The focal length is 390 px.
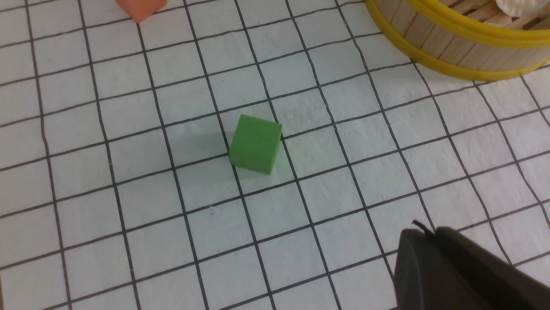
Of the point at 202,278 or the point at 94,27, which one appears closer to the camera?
the point at 202,278

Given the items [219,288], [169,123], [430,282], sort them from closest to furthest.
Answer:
[430,282] → [219,288] → [169,123]

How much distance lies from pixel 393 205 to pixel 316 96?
0.121 m

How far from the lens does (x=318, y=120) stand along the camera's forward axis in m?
0.355

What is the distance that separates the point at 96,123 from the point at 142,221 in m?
0.098

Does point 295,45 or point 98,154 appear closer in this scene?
point 98,154

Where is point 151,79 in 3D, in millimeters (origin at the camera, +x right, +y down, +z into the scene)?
(-116, -74, 357)

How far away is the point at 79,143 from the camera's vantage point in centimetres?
33.1

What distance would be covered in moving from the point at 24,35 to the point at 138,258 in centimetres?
24.0

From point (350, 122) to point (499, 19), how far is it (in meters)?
0.178

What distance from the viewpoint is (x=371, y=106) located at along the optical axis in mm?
364

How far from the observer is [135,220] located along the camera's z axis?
12.26 inches

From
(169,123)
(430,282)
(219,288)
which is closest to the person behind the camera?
(430,282)

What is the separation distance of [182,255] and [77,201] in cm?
9.6

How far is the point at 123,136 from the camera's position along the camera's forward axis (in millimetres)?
335

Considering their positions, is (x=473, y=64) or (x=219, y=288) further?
(x=473, y=64)

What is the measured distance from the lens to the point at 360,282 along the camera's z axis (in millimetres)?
307

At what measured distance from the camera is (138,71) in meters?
0.358

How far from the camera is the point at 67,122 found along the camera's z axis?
337mm

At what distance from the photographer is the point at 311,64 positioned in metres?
0.375

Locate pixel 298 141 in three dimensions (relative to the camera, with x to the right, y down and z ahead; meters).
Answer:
(0.019, -0.017, 0.347)

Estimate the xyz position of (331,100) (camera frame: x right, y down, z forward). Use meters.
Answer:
(0.050, -0.056, 0.364)

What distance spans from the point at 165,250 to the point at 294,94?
17.8cm
